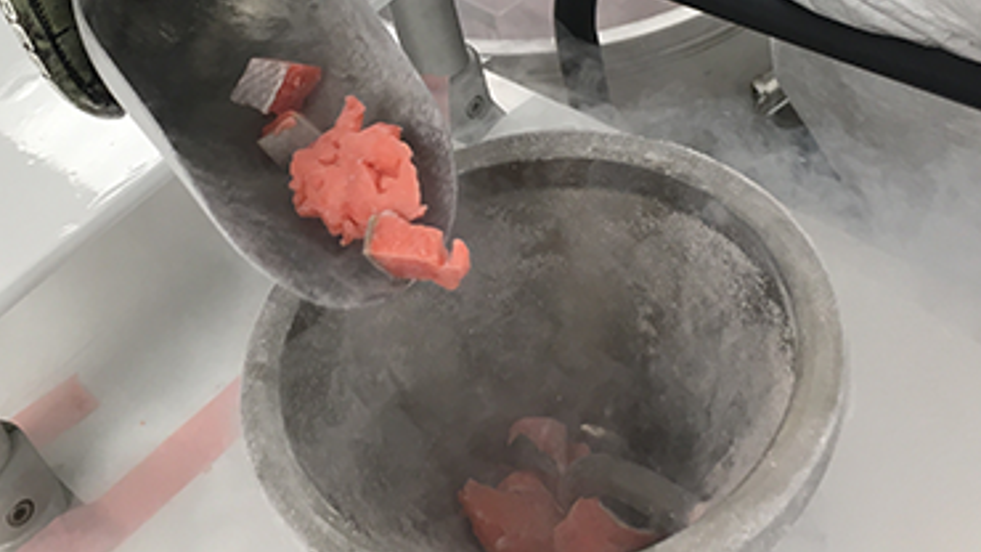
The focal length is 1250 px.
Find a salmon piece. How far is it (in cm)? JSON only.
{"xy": [356, 176], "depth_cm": 55.4}
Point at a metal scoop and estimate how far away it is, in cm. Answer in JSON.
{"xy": [210, 59], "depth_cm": 61.5}
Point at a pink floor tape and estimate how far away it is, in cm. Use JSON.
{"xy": [115, 510], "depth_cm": 72.9}
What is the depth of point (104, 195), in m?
0.639
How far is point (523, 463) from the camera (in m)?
0.693
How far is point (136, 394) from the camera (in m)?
0.785
